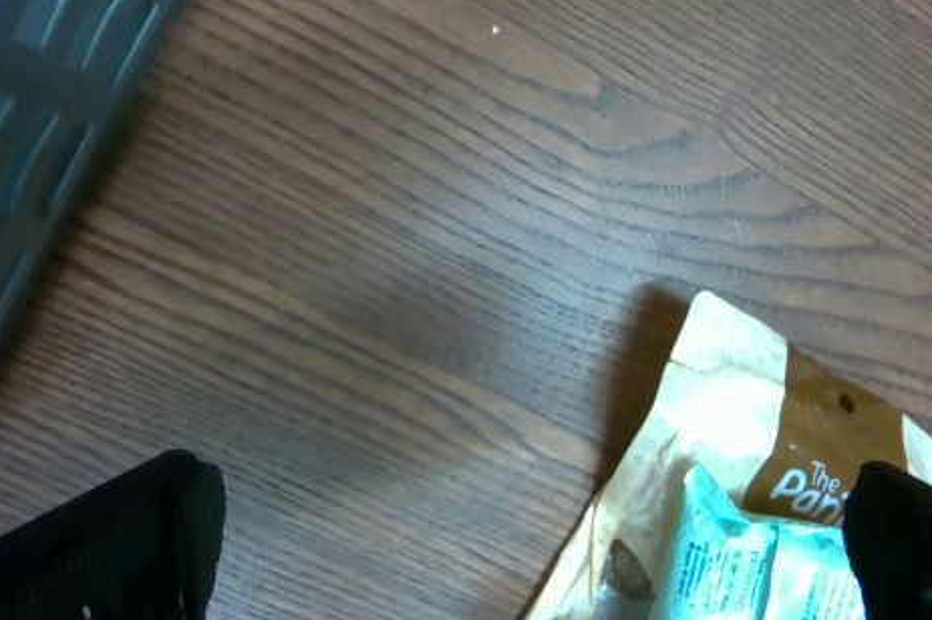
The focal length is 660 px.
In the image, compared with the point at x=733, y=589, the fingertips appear higher.
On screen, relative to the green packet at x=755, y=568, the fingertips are higher.
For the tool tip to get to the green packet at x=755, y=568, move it 70 millimetres right, 99 millimetres down and 65 millimetres forward.
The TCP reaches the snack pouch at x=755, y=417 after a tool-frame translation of 77 millimetres right, 71 millimetres down and 102 millimetres forward.
